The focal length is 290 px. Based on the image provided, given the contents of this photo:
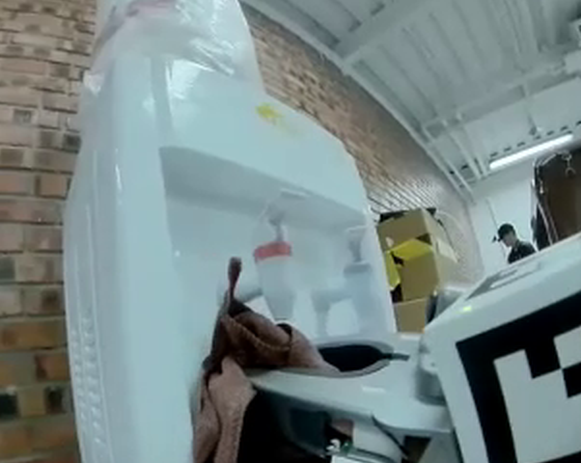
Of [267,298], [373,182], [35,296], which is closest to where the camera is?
[267,298]

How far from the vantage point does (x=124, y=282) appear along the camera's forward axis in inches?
4.77

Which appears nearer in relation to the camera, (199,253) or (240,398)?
(240,398)

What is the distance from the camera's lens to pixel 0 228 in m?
0.366

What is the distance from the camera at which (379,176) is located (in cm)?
183.3

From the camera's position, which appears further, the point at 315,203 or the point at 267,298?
the point at 315,203

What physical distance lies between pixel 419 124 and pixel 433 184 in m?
0.837

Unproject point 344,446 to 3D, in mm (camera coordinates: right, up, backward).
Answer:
(29, -89, -106)

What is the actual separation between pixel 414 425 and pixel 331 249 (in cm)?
24.5

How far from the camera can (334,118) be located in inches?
65.93

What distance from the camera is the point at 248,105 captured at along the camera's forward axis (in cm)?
25.7

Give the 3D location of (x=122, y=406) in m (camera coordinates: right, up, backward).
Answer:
(-0.074, -0.077, -0.101)

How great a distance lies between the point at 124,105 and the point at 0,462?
521 millimetres

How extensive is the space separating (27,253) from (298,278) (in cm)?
46.7

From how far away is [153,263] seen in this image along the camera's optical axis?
136mm

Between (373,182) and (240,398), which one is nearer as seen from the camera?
(240,398)

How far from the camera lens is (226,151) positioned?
0.681 ft

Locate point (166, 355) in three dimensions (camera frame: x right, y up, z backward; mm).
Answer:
(-57, -57, -120)

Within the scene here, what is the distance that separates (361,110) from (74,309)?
225.2 centimetres

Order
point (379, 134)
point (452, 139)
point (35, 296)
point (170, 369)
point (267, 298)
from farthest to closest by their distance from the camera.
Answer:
1. point (452, 139)
2. point (379, 134)
3. point (35, 296)
4. point (267, 298)
5. point (170, 369)

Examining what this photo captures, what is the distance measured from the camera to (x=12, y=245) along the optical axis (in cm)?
36.9

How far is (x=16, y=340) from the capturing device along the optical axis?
310 mm

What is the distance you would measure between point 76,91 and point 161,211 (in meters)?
0.705
